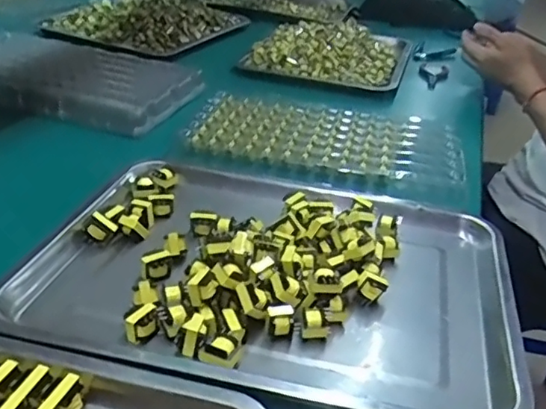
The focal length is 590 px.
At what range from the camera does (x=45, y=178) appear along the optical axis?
74.1 centimetres

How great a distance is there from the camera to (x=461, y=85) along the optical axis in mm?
1043

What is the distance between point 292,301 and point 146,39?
0.749 metres

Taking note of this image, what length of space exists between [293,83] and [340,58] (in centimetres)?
12.4

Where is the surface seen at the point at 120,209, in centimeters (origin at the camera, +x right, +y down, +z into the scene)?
(-14.1, 0.5, 55.1)

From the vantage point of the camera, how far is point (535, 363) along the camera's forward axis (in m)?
1.408

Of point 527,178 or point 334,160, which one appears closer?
point 334,160

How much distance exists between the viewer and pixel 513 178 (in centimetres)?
105.0

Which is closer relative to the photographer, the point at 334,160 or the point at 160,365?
the point at 160,365

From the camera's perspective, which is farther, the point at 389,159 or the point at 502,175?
the point at 502,175

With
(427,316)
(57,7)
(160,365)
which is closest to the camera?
(160,365)

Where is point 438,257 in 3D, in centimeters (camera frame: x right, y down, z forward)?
(15.7, 5.0, 55.7)

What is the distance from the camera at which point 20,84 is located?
802 millimetres

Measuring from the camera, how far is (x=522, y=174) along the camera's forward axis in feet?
3.383

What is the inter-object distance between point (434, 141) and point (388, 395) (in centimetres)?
43.0

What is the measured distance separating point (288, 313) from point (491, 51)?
0.701 metres

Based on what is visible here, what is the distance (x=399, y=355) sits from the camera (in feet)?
1.438

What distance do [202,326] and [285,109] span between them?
453 millimetres

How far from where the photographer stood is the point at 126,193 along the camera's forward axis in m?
0.610

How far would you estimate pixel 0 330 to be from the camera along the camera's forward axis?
0.408 meters

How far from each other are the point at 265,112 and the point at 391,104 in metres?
0.252

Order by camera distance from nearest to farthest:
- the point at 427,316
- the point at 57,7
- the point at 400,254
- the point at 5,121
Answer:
the point at 427,316 < the point at 400,254 < the point at 5,121 < the point at 57,7

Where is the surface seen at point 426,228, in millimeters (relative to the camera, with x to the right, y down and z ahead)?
(153, 24, 587)
